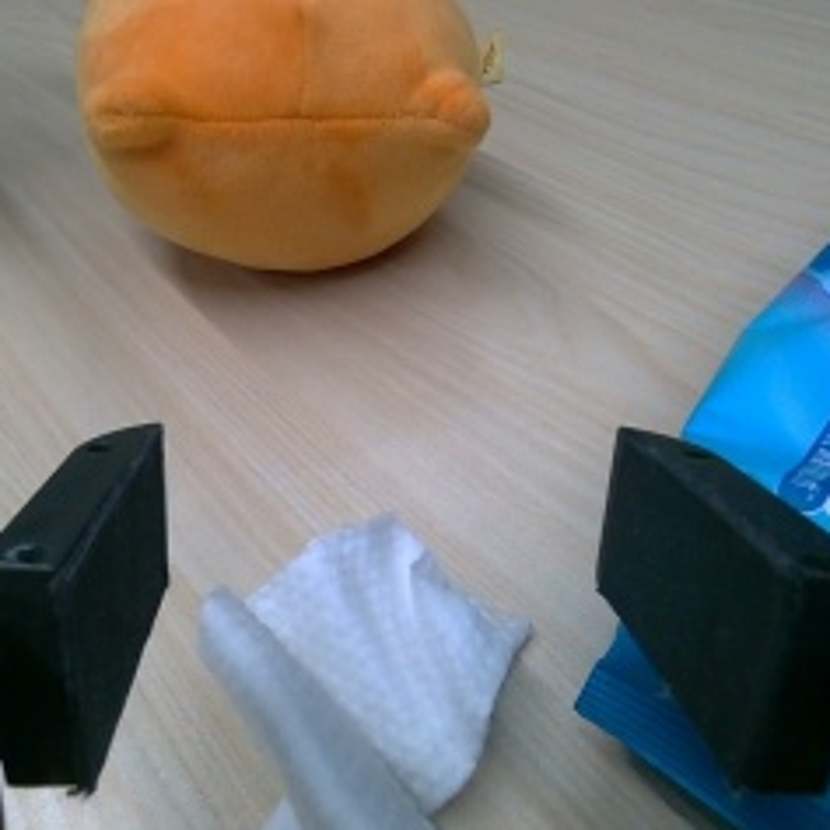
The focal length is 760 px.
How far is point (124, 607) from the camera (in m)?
0.08
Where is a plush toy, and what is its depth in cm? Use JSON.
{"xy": [288, 113], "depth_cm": 20.4}
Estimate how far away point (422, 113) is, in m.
0.21
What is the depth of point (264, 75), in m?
0.20
